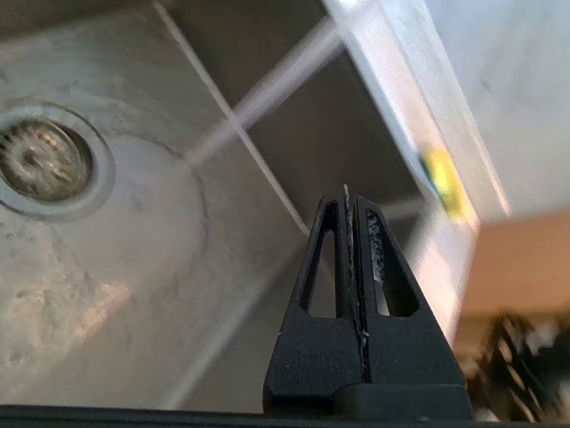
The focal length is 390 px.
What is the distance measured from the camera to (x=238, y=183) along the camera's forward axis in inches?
21.85

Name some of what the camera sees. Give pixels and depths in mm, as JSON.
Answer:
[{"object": "basin floor", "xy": [77, 285], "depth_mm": 376}]

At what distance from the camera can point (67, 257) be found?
377mm

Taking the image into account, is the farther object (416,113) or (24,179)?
(416,113)

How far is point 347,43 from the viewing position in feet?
1.471

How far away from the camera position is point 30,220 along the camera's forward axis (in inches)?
14.34

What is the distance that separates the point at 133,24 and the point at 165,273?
0.297m

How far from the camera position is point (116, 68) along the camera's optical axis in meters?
0.460

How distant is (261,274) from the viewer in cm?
53.7

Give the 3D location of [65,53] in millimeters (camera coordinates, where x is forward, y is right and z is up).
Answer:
(421, -230, 169)

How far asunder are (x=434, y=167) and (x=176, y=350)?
1.240 feet

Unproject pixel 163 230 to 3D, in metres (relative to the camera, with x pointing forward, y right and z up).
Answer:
(0.455, -0.139, -0.020)

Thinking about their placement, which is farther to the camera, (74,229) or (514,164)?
(514,164)

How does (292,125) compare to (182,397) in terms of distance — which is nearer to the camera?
(182,397)

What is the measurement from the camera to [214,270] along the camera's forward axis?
0.488 m

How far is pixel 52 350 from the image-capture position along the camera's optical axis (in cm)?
34.8

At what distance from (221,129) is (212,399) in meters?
0.351

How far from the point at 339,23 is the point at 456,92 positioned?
0.192 metres
